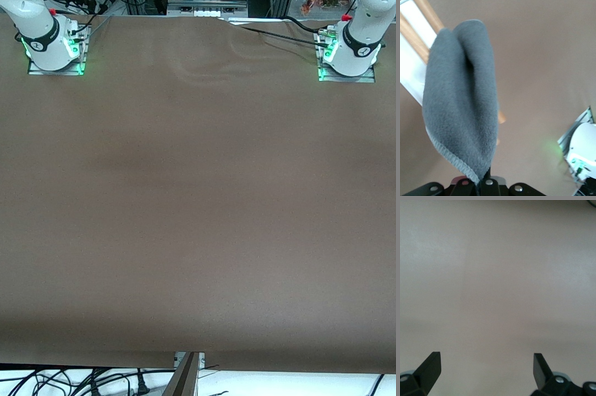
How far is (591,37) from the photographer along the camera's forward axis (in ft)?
1.94

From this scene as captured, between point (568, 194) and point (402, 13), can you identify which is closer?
point (402, 13)

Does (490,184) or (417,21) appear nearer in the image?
(490,184)

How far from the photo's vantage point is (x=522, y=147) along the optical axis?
47.9 centimetres

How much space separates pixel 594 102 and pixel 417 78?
1.994 ft

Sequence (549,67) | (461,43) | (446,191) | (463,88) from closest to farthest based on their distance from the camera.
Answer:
1. (446,191)
2. (463,88)
3. (461,43)
4. (549,67)

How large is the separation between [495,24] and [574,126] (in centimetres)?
43.2

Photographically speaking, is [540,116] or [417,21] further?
[540,116]

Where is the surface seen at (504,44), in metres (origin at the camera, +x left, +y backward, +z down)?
(-0.014, -0.406, -0.121)

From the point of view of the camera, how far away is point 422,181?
33.7cm

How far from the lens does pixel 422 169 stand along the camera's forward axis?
0.34 metres

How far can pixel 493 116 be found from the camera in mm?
135

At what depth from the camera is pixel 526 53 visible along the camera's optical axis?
1.465ft

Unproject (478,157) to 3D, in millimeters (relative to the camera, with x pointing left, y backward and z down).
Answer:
(14, -125, 43)

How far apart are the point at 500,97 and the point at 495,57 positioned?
0.308 ft

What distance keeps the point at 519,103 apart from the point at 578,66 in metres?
0.26

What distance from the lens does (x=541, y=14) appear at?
458 millimetres

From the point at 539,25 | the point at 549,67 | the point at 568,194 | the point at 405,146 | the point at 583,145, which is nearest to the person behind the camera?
the point at 405,146

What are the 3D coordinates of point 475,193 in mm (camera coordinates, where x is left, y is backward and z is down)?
(15, -120, 67)

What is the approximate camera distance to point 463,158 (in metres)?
0.12

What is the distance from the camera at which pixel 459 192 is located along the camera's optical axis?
0.10 metres

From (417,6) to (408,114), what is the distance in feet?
0.59

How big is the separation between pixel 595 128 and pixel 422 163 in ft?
1.74
